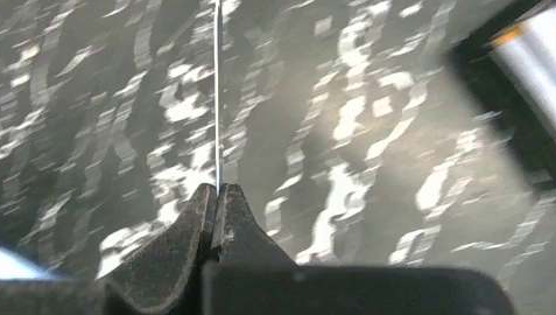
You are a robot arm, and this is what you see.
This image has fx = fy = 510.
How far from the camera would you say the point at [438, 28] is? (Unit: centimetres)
Approximately 34.1 cm.

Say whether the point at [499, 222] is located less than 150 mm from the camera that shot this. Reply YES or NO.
NO

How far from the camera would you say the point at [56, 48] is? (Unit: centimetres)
It's 37.8 cm away.

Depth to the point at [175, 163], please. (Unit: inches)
Estimated at 14.5 in.

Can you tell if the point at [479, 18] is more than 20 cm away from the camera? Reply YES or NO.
YES

